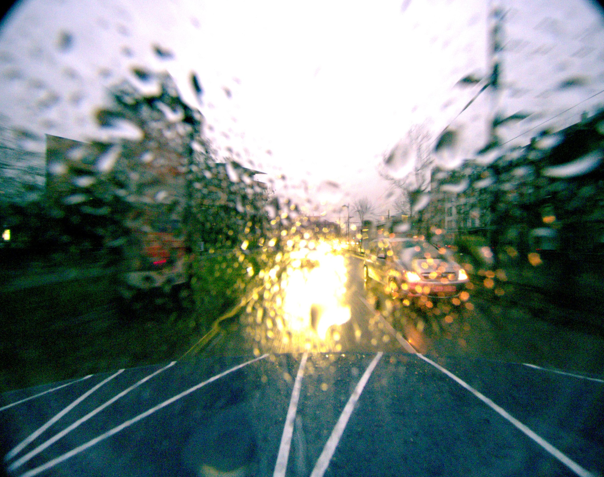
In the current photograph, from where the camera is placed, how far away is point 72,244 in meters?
16.4

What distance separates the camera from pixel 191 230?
4.72 meters

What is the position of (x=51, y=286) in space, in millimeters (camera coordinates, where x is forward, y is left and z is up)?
(7108, 7906, -1535)

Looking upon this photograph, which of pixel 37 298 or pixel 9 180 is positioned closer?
pixel 37 298

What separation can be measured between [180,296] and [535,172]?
53416 millimetres

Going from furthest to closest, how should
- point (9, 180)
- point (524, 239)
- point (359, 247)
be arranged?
point (524, 239)
point (359, 247)
point (9, 180)

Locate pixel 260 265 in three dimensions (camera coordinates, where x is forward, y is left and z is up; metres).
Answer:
(13.59, 2.54, -1.68)

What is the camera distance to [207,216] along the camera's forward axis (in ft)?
109

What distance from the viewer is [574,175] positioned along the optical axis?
4.69 metres

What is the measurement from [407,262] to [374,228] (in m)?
12.6

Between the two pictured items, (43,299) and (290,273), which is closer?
(43,299)

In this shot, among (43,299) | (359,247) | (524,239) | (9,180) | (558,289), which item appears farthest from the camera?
(524,239)

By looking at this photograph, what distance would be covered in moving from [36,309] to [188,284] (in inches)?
130

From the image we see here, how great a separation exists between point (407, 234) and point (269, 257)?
38.9ft

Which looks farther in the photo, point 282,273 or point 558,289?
point 282,273

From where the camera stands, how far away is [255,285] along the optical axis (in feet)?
25.5

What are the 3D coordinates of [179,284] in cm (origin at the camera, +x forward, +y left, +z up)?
(453, 249, -94)

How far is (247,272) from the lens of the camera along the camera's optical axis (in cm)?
1034

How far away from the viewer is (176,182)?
4.47m

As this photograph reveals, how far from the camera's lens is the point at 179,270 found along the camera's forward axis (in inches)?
179

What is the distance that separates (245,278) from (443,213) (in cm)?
6761

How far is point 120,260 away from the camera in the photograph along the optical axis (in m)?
14.8

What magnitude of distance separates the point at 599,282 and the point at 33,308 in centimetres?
1111
